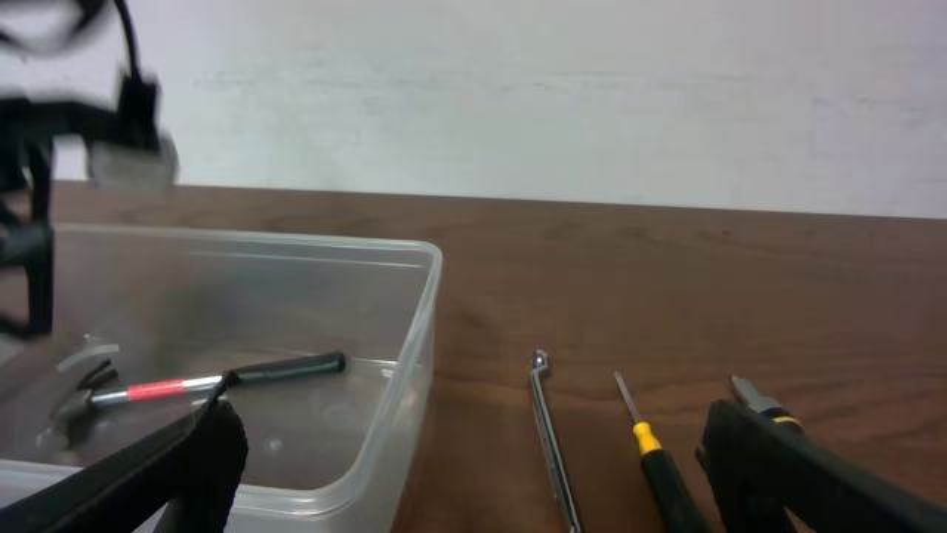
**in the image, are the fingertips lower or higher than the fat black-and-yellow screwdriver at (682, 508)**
higher

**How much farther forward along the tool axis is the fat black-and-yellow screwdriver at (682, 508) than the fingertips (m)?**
0.098 m

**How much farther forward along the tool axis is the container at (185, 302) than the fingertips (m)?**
0.236 m

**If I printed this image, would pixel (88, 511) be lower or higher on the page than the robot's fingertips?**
lower

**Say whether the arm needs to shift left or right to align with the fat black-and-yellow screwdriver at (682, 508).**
right

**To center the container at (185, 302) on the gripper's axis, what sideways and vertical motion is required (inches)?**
left 8.3 in, down 4.0 in

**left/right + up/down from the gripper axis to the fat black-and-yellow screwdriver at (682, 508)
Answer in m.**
right 0.108 m, down 0.143 m

